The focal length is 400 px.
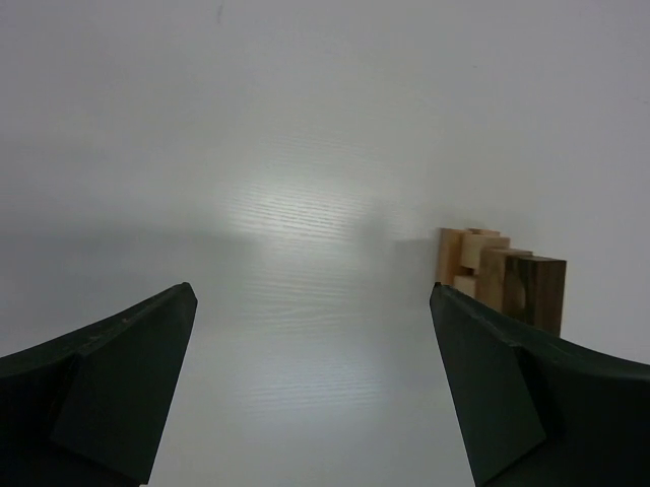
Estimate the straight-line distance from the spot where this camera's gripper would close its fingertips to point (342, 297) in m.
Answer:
0.197

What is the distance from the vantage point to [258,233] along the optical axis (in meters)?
0.313

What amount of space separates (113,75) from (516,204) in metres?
0.370

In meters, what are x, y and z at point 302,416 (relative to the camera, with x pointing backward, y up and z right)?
(-0.341, -0.148, -0.023)

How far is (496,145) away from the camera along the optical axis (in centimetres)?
38.5

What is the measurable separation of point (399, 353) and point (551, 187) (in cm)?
23.8

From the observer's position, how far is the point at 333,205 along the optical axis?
33.3 centimetres

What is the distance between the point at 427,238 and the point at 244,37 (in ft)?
0.744

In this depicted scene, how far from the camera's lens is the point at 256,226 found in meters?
0.312

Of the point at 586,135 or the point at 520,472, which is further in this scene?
the point at 586,135

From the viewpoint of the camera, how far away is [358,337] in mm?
352

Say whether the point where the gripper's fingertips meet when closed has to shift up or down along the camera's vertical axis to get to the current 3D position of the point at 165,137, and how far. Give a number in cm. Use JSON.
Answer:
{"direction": "up", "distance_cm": 9.5}

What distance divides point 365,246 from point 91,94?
0.231 metres

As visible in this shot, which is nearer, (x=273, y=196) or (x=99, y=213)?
(x=99, y=213)

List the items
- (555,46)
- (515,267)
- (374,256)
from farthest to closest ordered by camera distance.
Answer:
1. (555,46)
2. (374,256)
3. (515,267)

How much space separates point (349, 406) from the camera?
356 millimetres

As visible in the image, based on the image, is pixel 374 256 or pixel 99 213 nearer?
pixel 99 213

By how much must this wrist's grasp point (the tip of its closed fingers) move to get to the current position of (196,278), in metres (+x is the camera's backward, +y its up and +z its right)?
(-0.151, -0.008, -0.093)

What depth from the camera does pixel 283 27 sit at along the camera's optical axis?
1.002ft

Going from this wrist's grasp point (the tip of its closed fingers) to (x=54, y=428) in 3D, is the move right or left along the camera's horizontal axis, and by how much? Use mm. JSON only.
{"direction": "left", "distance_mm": 44}

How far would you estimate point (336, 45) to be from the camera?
1.054 ft

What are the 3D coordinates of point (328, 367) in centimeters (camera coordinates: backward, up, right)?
(-34.5, -10.7, 0.0)

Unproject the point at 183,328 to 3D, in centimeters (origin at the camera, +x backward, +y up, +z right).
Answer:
(-13.7, -2.9, -5.0)

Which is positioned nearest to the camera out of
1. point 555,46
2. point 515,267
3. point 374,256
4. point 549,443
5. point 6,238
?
point 549,443

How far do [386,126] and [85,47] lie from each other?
228 millimetres

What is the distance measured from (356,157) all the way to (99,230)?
204 mm

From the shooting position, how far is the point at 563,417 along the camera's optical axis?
0.219ft
